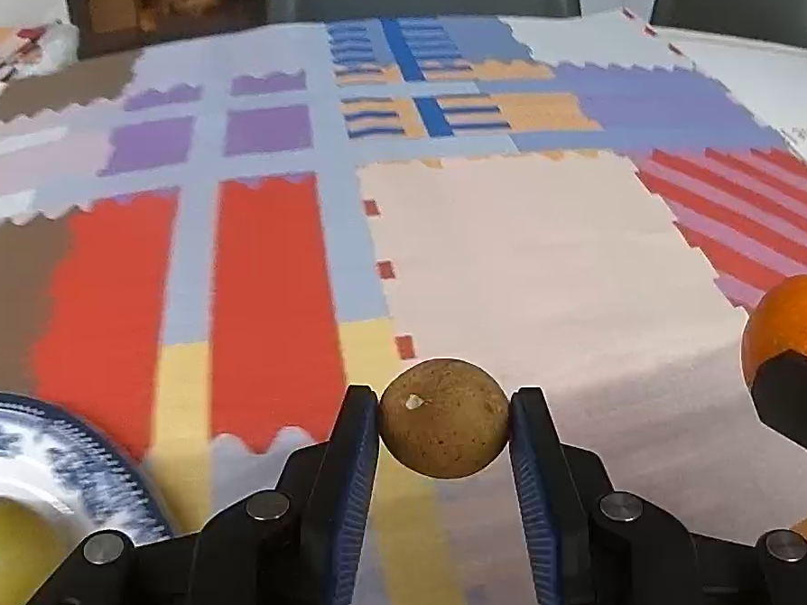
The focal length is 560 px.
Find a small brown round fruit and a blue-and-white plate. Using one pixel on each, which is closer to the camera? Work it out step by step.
Small brown round fruit: at (441, 416), depth ≈ 10.8 cm
Blue-and-white plate: at (86, 498), depth ≈ 16.5 cm
Depths: 10.8 < 16.5
Closer: small brown round fruit
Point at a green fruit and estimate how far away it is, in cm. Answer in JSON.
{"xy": [5, 547], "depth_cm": 11.6}
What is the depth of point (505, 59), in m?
0.479
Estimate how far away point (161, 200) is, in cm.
30.3
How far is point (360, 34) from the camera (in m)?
0.493
